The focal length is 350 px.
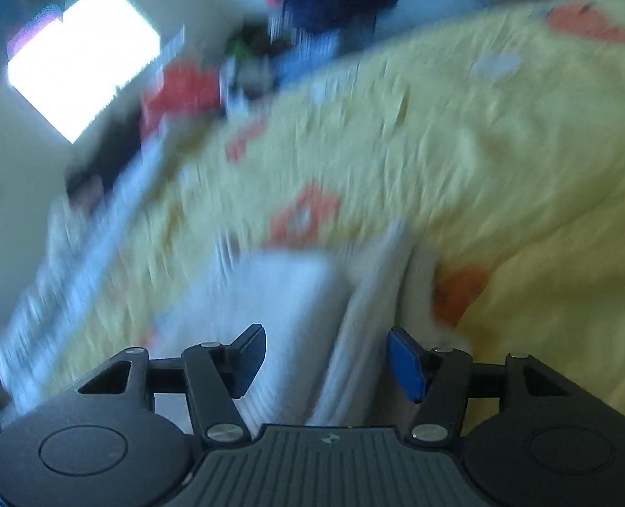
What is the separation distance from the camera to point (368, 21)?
129.5 cm

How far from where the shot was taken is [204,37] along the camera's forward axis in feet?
7.338

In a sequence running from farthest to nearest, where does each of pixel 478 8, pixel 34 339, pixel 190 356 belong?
pixel 478 8, pixel 34 339, pixel 190 356

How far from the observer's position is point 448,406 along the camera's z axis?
0.211 feet

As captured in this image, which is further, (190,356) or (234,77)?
(234,77)

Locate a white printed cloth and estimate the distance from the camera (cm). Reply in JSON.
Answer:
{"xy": [81, 265], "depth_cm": 69.1}

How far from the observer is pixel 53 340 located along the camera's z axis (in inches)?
25.39

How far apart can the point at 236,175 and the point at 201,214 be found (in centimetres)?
8.1

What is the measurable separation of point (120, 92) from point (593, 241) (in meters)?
2.531

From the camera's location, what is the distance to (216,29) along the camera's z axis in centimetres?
229.0

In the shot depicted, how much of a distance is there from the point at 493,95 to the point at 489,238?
0.169m

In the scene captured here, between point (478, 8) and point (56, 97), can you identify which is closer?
point (478, 8)

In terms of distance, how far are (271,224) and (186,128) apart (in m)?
0.584

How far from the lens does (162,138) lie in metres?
0.761

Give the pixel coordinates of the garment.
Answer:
(287, 311)

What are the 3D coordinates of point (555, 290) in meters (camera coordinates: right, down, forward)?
(0.130, 0.020, 0.154)

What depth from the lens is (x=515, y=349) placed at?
0.153 metres

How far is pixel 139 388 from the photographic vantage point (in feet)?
0.230

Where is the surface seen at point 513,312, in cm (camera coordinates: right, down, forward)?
(10.8, 3.2, 16.4)
